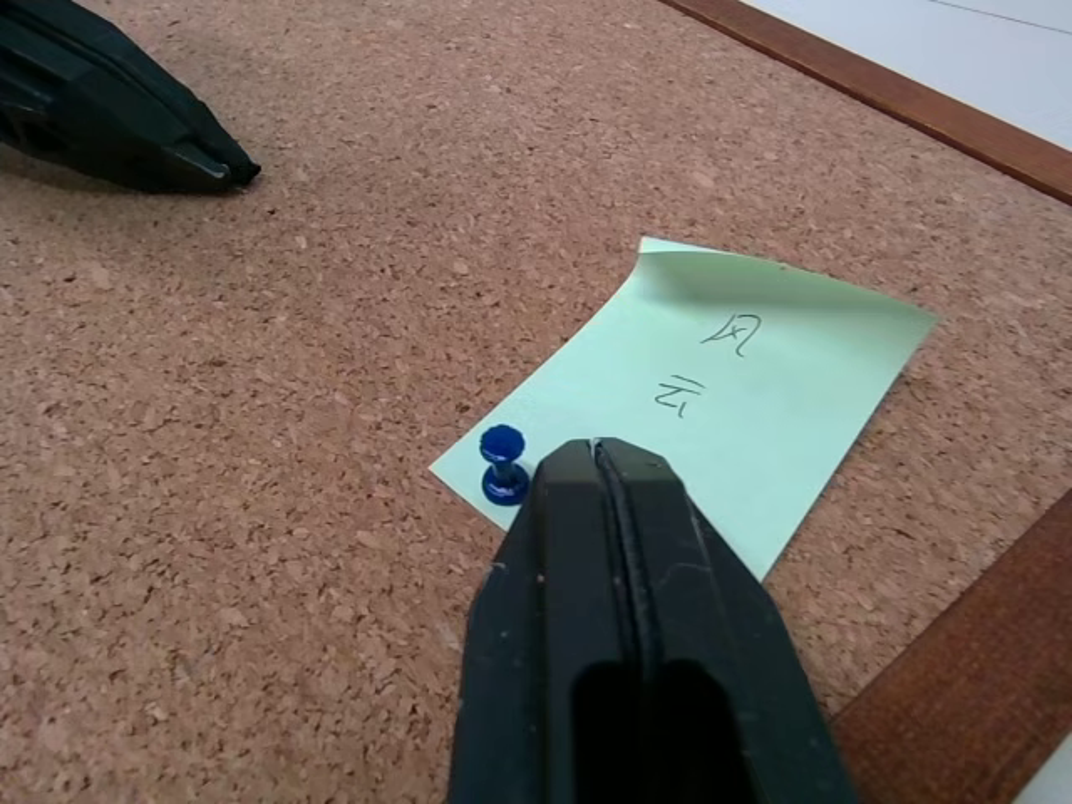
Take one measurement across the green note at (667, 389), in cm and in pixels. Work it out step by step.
Actual size ≈ 5.2 cm
Opposite edges: (578, 330), (820, 492)
Apparent size = √((820 - 578)² + (492 - 330)²) = 291 px
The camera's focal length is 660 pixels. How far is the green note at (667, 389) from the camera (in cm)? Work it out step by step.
Distance from the camera = focal length · actual size / apparent size = 660 · 5.2 / 291 = 11.8 cm
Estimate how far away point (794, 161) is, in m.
0.17
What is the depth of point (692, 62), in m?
0.20
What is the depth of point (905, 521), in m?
0.10
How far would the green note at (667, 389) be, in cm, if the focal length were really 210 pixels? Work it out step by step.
Distance from the camera = focal length · actual size / apparent size = 210 · 5.2 / 291 = 3.8 cm
